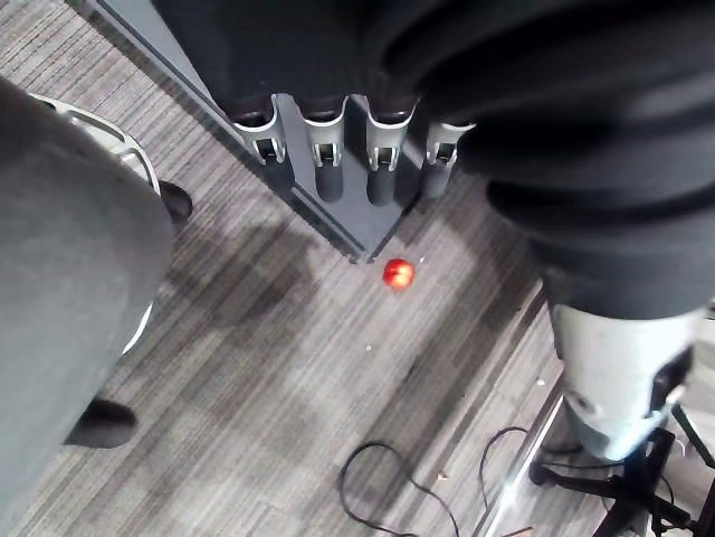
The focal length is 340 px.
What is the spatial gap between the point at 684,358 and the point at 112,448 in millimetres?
693

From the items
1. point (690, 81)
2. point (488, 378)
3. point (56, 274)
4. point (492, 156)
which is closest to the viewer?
point (690, 81)

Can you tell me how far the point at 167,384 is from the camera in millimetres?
552

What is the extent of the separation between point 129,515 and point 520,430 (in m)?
0.833

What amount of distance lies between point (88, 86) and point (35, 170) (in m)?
0.518

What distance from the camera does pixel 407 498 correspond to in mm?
747

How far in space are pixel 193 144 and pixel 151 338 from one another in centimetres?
31.3

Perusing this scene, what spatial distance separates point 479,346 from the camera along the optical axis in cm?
79.9

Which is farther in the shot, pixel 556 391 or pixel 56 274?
pixel 556 391

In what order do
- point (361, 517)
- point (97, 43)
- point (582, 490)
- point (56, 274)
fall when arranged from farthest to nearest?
point (582, 490) → point (361, 517) → point (97, 43) → point (56, 274)

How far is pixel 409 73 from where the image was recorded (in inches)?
2.46

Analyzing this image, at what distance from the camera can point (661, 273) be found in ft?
0.228

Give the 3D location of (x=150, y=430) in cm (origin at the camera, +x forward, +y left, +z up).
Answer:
(54.5, 35.0, -24.2)

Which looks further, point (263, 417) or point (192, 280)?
point (263, 417)

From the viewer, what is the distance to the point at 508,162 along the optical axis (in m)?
0.062

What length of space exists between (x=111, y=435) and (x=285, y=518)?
33.9 cm

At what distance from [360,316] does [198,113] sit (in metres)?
0.443

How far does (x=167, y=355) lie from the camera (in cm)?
54.9

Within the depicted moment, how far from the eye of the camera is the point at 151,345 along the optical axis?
21.17 inches

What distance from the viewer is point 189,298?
1.830 ft

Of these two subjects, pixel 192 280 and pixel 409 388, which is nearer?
pixel 192 280

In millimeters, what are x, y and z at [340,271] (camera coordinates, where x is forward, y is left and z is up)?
(655, 55, 14)

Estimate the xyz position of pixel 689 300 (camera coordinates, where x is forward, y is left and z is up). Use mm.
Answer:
(74, -70, -5)
